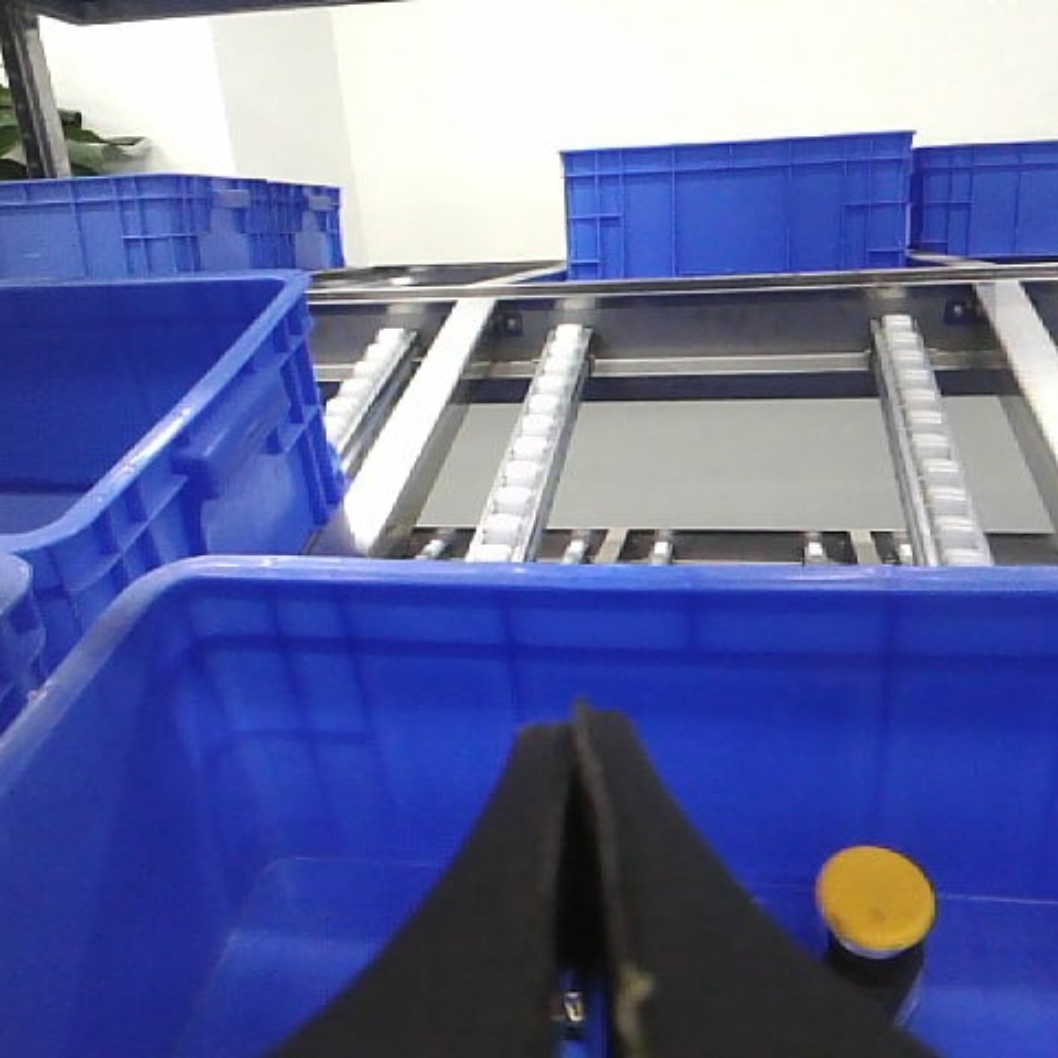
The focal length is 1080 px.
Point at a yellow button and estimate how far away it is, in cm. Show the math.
Pixel: (876, 898)
Endpoints: (816, 900), (935, 900)
Span in the image = 935 - 816 = 119 px
Physical span ≈ 3.9 cm
Depth = focal length * physical span / span in the image = 1080 * 3.9 / 119 = 35.4 cm
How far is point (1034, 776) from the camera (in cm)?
41.2
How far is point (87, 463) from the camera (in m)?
0.814
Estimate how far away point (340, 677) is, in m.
0.438
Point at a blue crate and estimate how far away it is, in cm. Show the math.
Pixel: (816, 203)
Endpoints: (570, 217), (907, 198)
Span in the image = sqrt((907 - 570)^2 + (217 - 198)^2) = 338 px
Physical span ≈ 42.4 cm
Depth = focal length * physical span / span in the image = 1080 * 42.4 / 338 = 135.5 cm
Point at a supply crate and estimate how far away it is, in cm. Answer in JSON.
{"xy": [106, 430], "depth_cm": 79.5}
